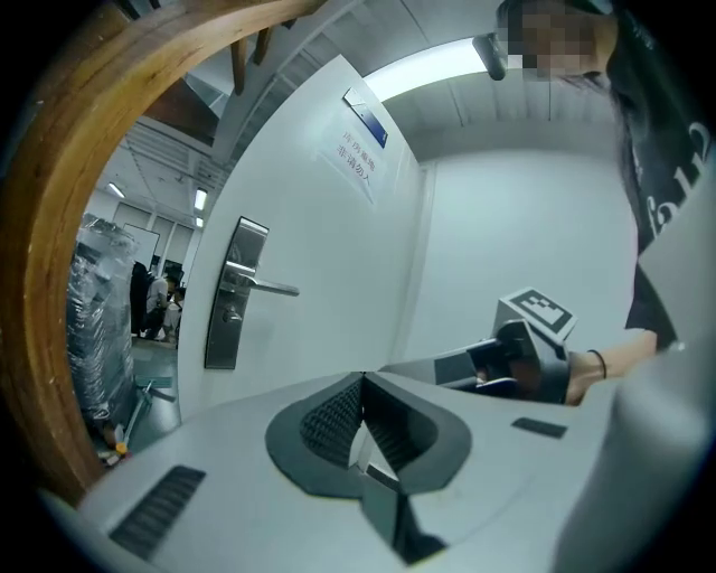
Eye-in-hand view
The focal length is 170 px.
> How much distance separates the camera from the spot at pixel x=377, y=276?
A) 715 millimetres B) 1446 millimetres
A
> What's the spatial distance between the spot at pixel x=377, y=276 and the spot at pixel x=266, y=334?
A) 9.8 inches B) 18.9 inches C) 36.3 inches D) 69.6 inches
B
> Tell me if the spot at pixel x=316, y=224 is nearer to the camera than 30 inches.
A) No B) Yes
B
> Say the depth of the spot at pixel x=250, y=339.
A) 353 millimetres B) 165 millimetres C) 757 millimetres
A
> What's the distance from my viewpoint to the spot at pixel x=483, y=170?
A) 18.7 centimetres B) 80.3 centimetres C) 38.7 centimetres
B
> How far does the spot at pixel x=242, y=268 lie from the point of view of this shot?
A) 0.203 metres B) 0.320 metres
B
